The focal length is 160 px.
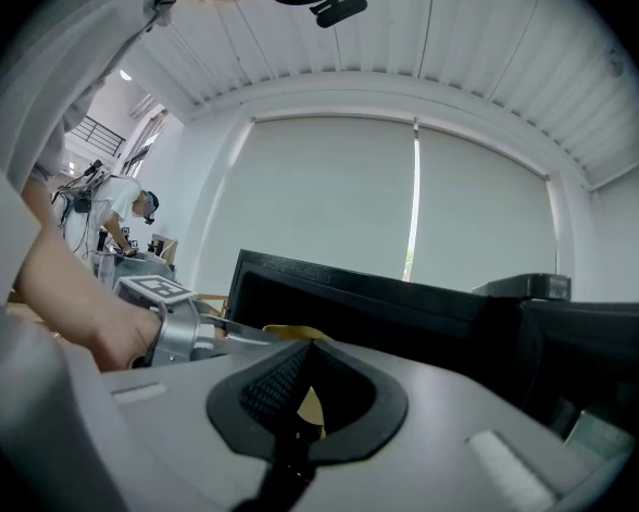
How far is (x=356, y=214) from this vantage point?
3.810 feet

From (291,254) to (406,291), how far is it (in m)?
1.11

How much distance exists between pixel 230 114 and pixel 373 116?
159.5 centimetres

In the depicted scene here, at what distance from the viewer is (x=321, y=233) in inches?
46.71

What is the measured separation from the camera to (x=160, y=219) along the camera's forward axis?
1.36 metres

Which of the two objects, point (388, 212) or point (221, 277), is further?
point (221, 277)

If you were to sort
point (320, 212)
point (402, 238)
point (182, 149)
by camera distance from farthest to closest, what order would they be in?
point (182, 149) > point (320, 212) > point (402, 238)

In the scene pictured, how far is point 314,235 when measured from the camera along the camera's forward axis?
1.19m

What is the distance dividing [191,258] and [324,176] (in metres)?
1.40

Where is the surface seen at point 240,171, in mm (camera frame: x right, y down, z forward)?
(-782, -858, 1440)

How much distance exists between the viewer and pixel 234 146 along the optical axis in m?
1.45

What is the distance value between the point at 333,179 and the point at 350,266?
0.70 m

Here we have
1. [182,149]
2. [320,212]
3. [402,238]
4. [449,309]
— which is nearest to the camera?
[449,309]

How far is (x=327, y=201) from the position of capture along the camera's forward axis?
121.5 cm

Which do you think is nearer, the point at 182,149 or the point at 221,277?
the point at 221,277

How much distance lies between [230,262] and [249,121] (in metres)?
1.67

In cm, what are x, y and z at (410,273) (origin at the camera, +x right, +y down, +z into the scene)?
(61.5, 11.5, 103.5)

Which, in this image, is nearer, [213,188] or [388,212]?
[388,212]

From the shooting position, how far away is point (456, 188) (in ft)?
3.44

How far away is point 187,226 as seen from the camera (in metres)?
1.23

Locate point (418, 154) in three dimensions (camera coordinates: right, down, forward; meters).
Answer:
(0.840, -0.847, 1.145)

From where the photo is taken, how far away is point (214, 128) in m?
1.44

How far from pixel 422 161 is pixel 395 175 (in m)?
0.30
